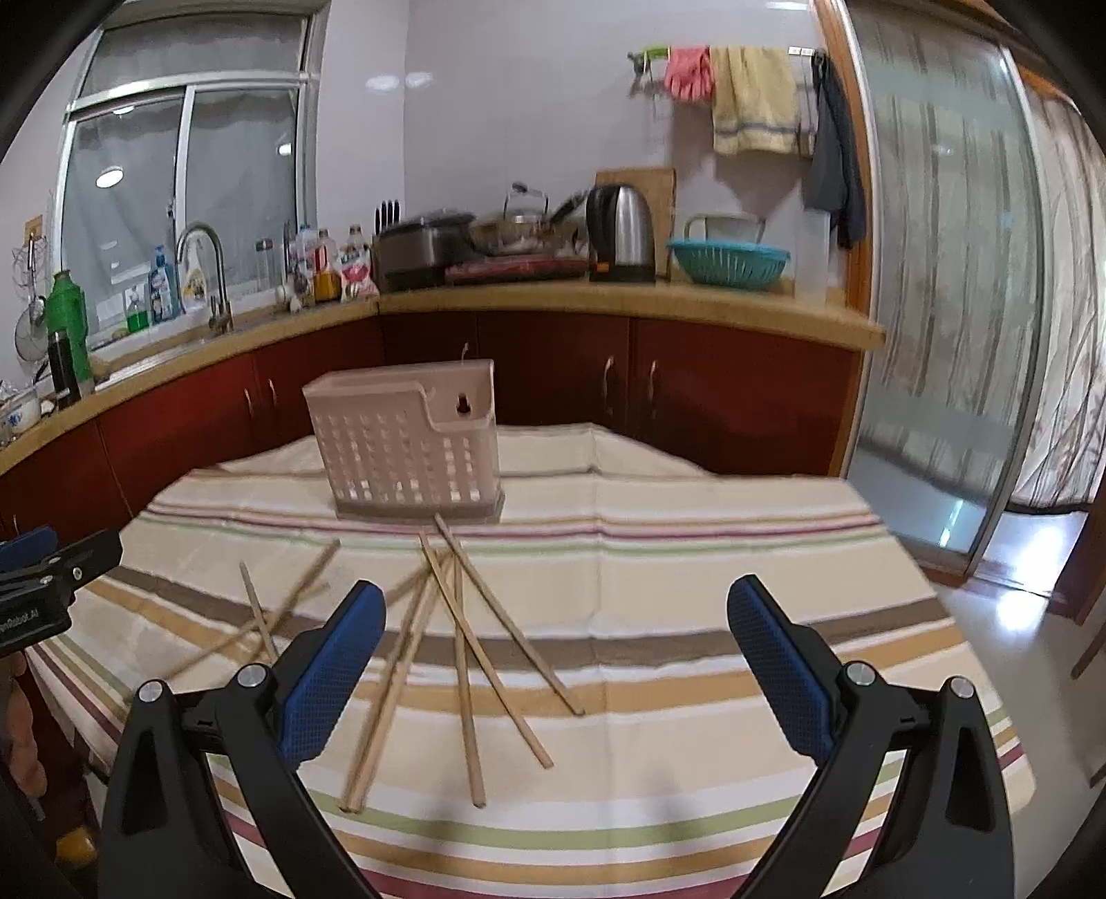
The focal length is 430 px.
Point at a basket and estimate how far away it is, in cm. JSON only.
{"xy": [408, 447], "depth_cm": 37.6}
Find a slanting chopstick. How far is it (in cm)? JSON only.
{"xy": [477, 794], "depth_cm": 18.0}
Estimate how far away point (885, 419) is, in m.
1.14
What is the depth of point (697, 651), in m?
0.27
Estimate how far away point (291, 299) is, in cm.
118.4
